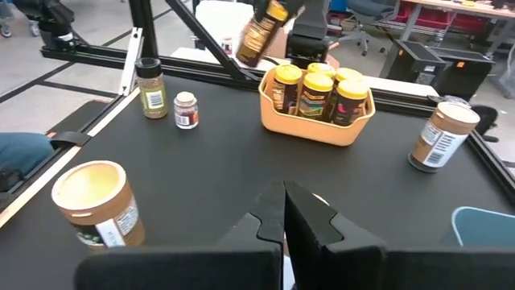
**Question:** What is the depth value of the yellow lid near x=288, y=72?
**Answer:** 47.5 centimetres

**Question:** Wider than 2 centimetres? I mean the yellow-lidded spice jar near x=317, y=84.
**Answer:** yes

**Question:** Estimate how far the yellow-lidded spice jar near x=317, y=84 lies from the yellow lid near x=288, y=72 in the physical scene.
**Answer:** 6.4 centimetres

